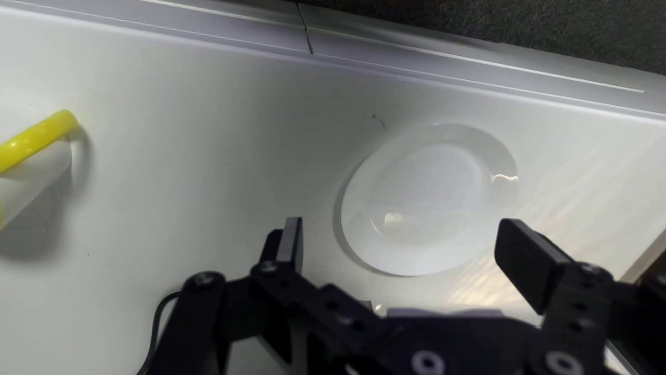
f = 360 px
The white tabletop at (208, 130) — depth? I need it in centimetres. 32.5
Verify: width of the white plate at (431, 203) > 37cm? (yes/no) No.
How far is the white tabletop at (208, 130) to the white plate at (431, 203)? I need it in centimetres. 24.2
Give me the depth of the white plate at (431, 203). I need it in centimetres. 39.0
